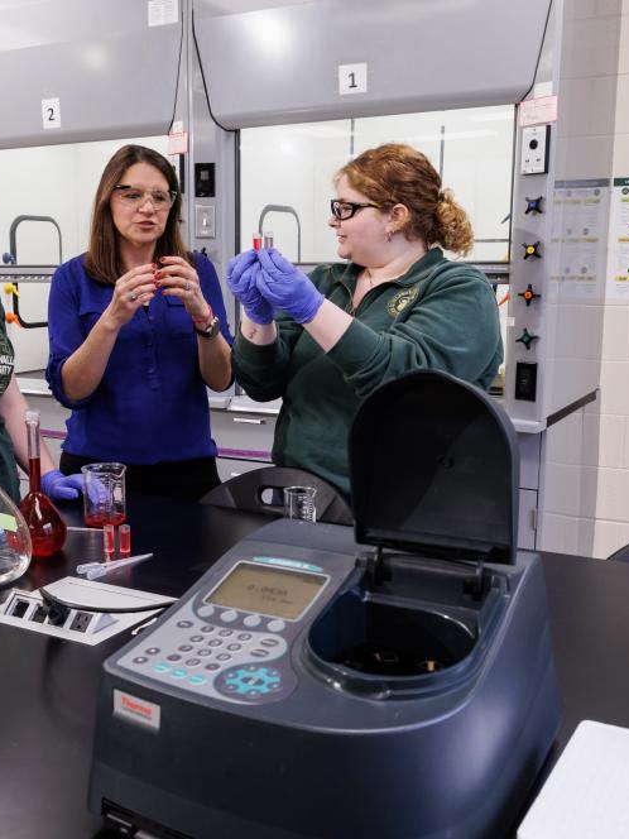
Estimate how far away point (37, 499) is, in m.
1.376
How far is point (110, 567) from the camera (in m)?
1.305
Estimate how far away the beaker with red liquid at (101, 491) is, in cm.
143.9
